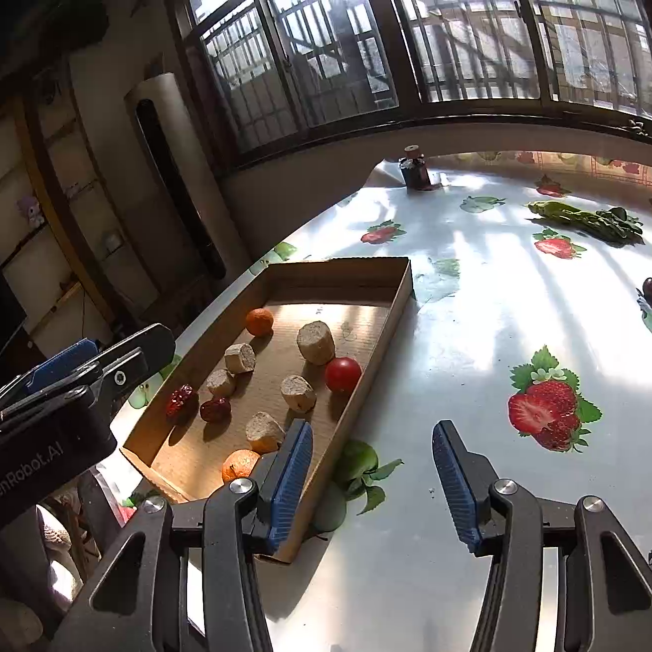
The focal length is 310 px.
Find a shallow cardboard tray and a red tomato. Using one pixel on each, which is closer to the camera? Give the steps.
Shallow cardboard tray: pixel (359, 297), depth ≈ 33.8 cm
Red tomato: pixel (343, 372), depth ≈ 23.3 cm
Comparison: 23.3 < 33.8
Answer: red tomato
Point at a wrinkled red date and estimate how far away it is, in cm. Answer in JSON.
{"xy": [214, 411], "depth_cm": 24.5}
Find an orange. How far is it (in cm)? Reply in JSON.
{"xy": [259, 320], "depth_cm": 31.5}
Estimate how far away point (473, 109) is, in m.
0.98
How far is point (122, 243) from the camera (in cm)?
130.9
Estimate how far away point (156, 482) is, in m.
0.18
